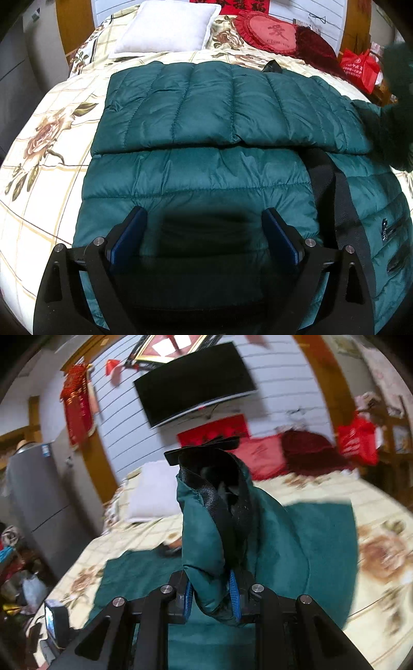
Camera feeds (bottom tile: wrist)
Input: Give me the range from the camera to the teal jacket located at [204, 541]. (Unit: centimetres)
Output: 8.8 cm
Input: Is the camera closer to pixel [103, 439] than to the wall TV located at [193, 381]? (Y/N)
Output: N
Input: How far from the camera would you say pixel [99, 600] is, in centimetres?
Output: 29.6 cm
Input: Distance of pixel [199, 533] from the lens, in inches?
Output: 3.5 in
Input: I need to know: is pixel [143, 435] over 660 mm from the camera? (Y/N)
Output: Y
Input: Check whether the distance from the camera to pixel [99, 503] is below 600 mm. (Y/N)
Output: N
